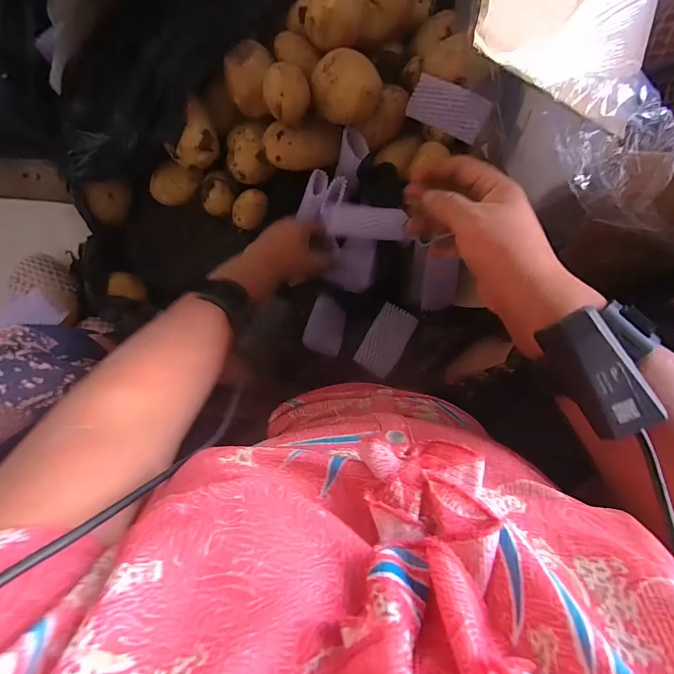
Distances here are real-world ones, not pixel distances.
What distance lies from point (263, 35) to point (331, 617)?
2.195 ft

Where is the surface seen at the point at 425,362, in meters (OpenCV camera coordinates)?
(0.139, 0.040, 0.576)

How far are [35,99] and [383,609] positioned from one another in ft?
2.428

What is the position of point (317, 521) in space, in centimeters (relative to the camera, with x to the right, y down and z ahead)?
(-0.9, 8.8, 17.7)

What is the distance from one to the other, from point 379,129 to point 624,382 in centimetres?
45.9

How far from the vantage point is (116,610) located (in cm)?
13.0

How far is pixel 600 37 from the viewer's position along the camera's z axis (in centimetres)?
25.4

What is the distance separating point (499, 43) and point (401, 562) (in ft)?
0.865

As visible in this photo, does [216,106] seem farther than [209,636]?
Yes

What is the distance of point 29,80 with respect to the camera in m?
0.517

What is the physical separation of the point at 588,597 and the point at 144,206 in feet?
2.301

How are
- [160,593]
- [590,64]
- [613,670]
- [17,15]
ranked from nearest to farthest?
[613,670]
[160,593]
[590,64]
[17,15]

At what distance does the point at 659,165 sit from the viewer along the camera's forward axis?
0.868 ft

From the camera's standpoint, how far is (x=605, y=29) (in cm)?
25.2

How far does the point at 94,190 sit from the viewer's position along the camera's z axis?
57.7cm

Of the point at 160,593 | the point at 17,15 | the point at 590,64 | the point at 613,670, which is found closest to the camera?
the point at 613,670

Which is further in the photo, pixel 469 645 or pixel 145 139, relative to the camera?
pixel 145 139

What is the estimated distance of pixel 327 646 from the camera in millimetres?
140

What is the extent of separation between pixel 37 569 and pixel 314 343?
418 mm

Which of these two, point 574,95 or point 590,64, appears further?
point 590,64

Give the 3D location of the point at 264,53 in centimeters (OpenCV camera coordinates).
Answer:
(-9.9, -38.6, 50.1)

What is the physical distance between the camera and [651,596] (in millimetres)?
149

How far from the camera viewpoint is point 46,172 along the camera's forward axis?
65.8 centimetres
